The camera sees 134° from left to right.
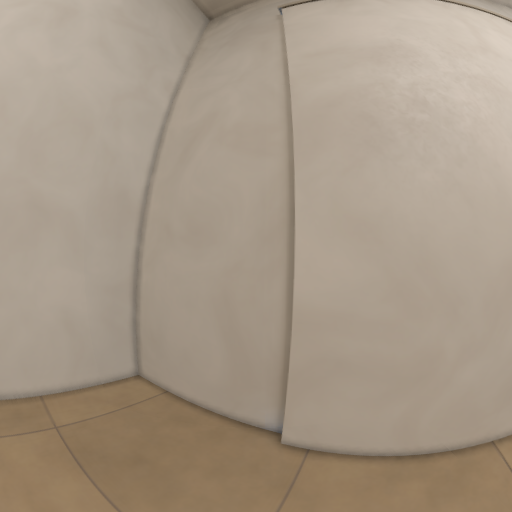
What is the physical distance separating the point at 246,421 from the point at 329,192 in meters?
0.748

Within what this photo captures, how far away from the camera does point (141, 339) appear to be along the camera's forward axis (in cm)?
84.2

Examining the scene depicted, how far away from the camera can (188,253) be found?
766mm

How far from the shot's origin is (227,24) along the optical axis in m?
1.016

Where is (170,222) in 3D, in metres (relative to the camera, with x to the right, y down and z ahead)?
(-0.346, -0.136, 0.833)

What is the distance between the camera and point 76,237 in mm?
628

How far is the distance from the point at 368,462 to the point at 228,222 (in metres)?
0.846

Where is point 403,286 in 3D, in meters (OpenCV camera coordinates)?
(0.336, 0.070, 0.418)

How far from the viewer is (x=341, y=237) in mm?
498

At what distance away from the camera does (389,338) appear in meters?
0.415

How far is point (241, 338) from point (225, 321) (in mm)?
75

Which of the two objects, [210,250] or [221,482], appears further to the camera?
[210,250]

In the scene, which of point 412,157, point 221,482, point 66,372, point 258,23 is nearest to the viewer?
point 221,482

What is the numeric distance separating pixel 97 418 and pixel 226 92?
55.14 inches

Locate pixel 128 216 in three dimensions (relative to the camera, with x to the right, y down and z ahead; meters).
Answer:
(-0.569, -0.176, 0.853)

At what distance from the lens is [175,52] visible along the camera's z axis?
0.948 m

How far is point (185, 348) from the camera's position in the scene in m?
0.723

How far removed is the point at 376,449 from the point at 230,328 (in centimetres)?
58.0

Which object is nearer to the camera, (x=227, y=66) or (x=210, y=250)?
(x=210, y=250)

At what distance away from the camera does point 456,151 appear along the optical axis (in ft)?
1.205

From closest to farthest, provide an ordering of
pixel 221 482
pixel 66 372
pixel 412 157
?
pixel 221 482
pixel 412 157
pixel 66 372

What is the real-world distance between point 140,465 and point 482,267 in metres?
0.964

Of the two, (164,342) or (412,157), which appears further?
(164,342)
